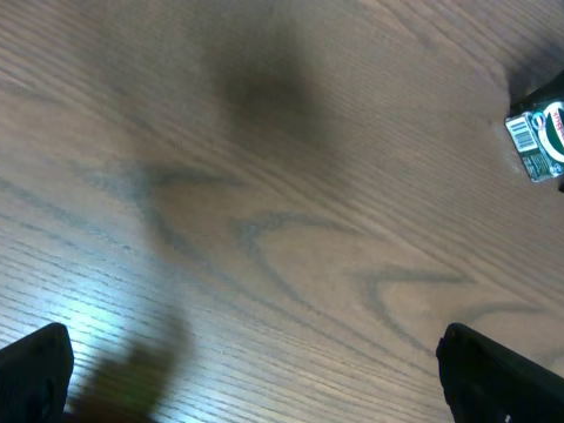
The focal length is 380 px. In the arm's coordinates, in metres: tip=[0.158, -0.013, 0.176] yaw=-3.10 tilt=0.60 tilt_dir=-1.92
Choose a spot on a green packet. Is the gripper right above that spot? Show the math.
Green packet: pixel (550, 133)
Going straight down, the gripper lands at: (185, 281)
Gap right in the image ≈ 0.312 m
Gap up in the image ≈ 0.126 m
Image right, in the arm's axes = (cos(yaw), sin(yaw)) = (cos(-3.10), sin(-3.10)) = (-0.999, -0.042)
Image up, in the arm's axes = (-sin(yaw), cos(yaw)) = (0.042, -0.999)
Move = gap right × image right + gap up × image up = 0.312 × (-0.999, -0.042) + 0.126 × (0.042, -0.999) = (-0.306, -0.139) m
Target = tip + move = (0.158, -0.013) + (-0.306, -0.139) = (-0.148, -0.152) m
Length of the move = √((-0.306)² + (-0.139)²) = 0.336 m
Lined up (within 0.02 m)? 0.336 ≥ 0.02, so no
